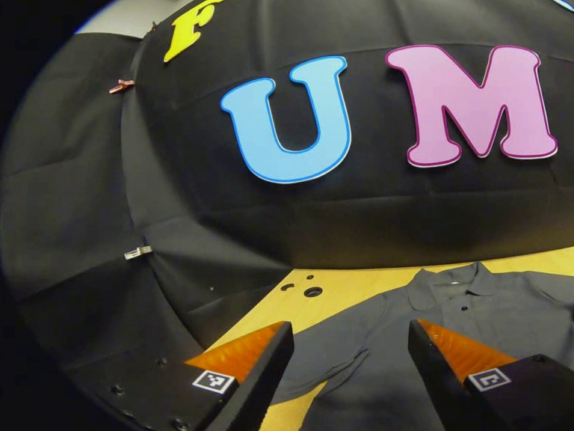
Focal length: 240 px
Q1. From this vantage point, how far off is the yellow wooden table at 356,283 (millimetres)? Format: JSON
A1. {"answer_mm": 596}

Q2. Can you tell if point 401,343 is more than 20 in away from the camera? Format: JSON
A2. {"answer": false}

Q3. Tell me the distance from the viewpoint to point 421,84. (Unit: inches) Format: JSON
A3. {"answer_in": 13.8}

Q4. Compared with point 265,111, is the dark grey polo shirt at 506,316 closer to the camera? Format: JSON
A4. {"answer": true}

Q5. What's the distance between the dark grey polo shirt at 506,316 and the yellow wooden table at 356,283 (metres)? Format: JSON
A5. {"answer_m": 0.392}

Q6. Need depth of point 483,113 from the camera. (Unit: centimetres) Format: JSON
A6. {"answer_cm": 31.2}

